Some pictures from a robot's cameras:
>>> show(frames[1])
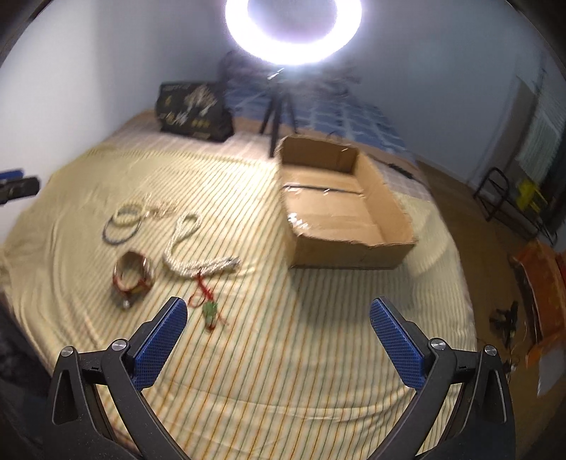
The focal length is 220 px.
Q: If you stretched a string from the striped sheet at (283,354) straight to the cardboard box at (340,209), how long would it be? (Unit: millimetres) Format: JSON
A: {"value_mm": 245}
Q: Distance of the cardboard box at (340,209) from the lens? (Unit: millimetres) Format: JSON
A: {"value_mm": 351}
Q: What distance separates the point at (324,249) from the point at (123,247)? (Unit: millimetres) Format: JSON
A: {"value_mm": 272}
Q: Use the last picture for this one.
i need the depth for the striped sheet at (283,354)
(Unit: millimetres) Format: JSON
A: {"value_mm": 198}
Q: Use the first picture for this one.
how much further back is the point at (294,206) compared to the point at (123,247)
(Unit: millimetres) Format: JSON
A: {"value_mm": 88}
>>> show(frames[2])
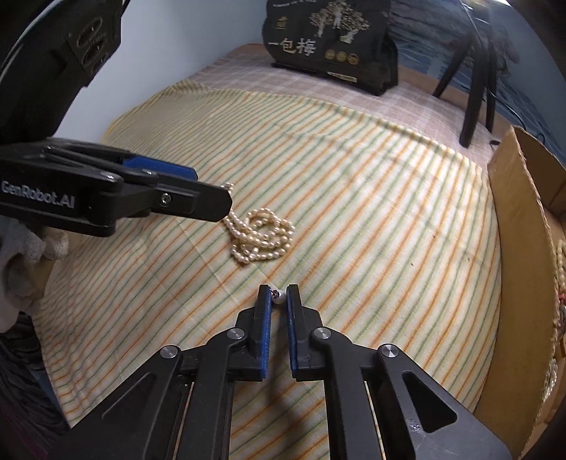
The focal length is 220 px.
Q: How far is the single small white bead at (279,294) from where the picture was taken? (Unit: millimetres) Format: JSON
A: {"value_mm": 121}
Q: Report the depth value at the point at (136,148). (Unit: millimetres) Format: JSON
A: {"value_mm": 245}
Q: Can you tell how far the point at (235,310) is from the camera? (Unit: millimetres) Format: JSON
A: {"value_mm": 123}
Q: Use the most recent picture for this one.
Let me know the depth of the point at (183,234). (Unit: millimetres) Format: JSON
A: {"value_mm": 157}
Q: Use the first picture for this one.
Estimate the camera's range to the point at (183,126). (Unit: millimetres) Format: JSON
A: {"value_mm": 469}
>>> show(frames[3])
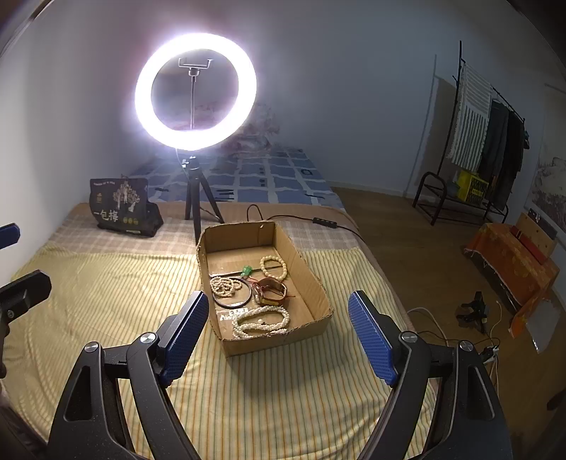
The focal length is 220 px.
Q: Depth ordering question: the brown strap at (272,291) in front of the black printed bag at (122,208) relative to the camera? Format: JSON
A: {"value": true}
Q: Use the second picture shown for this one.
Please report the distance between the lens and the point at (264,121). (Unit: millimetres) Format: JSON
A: {"value_mm": 212}
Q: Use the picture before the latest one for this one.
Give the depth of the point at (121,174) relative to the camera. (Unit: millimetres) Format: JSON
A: {"value_mm": 65}
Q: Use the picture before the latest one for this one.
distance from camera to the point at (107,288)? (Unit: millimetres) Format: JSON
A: {"value_mm": 148}
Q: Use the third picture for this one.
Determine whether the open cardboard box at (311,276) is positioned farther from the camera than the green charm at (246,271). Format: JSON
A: {"value": false}
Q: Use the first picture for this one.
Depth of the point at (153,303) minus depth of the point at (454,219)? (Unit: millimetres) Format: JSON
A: {"value_mm": -823}
